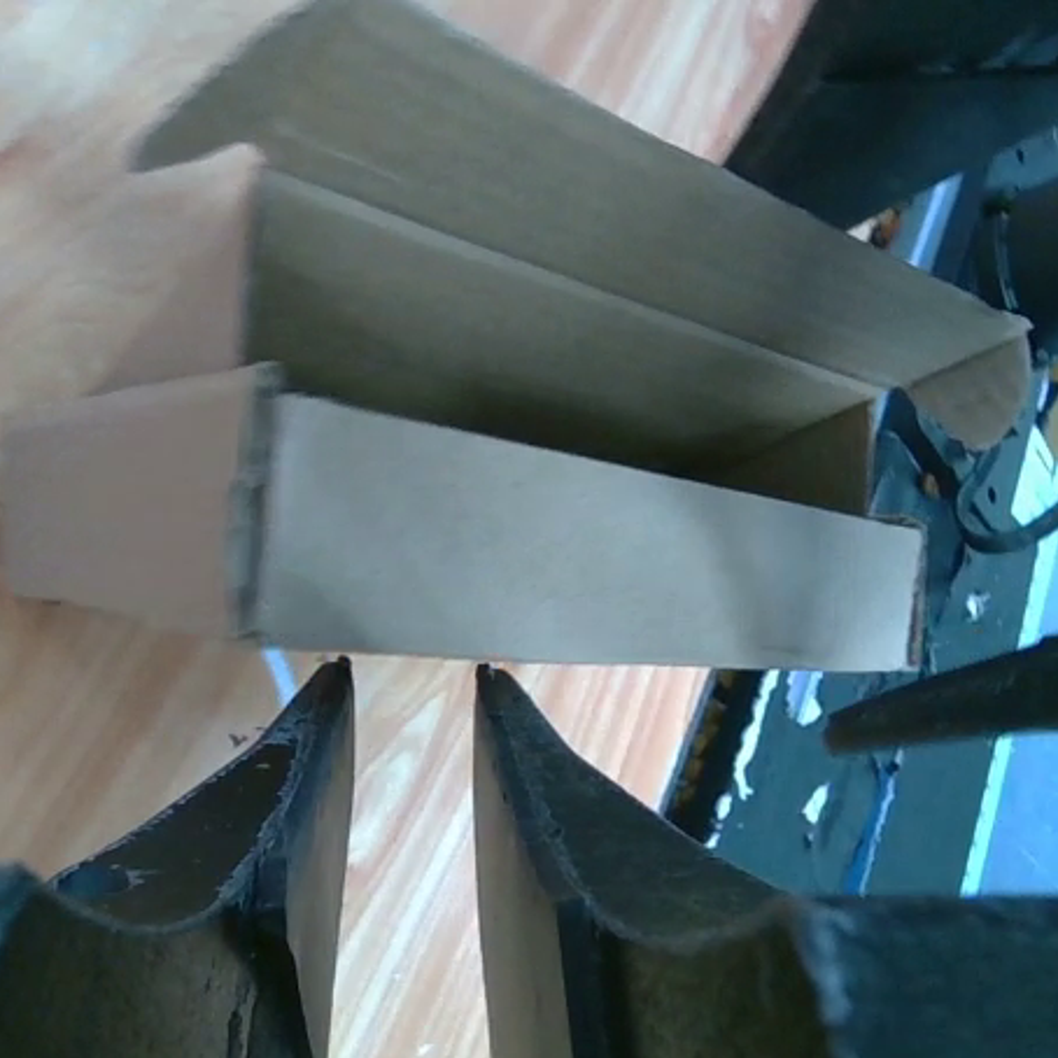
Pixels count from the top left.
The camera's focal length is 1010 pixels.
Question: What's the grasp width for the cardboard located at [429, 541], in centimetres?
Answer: Around 2.5 cm across.

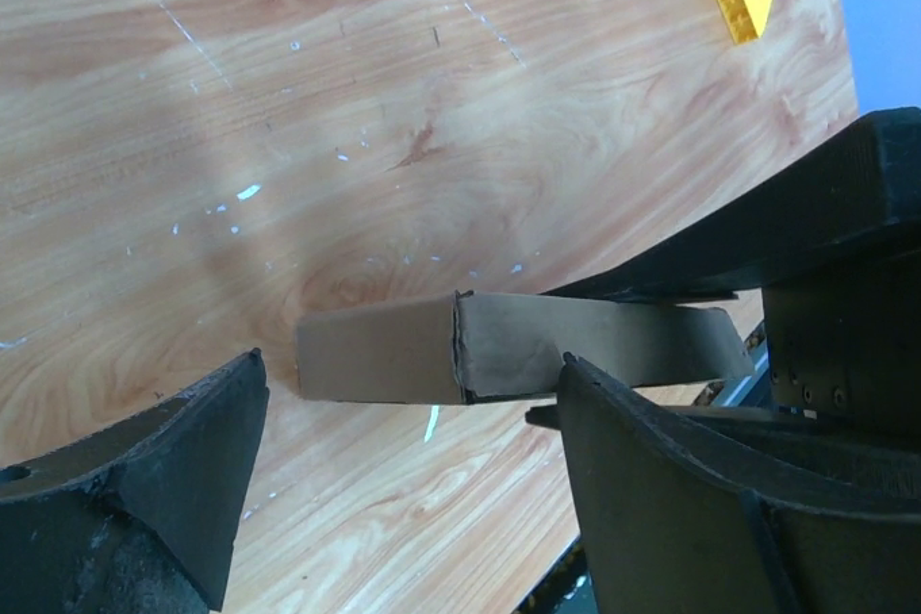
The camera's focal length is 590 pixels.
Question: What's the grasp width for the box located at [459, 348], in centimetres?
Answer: Around 2.5 cm across.

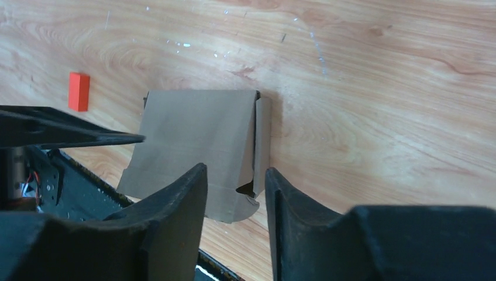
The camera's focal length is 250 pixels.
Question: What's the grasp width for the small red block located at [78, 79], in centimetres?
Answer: Around 2.6 cm across.

